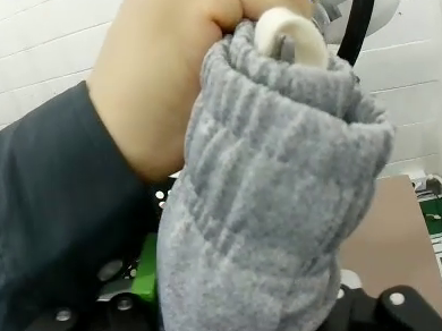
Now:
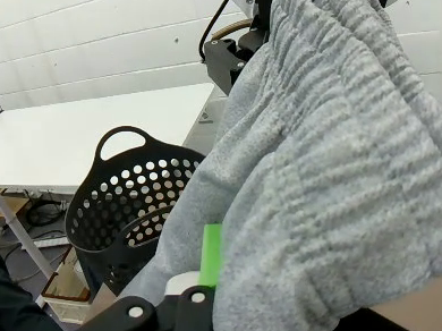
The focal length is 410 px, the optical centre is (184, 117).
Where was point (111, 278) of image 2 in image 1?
hidden
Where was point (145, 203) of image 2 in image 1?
hidden
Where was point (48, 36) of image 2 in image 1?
[45, 66]
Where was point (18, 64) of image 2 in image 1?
[17, 93]
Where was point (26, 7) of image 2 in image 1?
[22, 37]
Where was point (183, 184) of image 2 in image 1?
hidden
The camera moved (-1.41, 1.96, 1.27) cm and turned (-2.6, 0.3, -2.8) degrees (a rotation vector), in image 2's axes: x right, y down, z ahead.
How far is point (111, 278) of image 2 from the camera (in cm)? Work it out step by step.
In image 1: hidden, so can't triangulate
Depth by eye ≈ 51.3 cm
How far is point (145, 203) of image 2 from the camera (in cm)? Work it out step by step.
In image 1: hidden, so can't triangulate
Depth by eye ≈ 70.0 cm
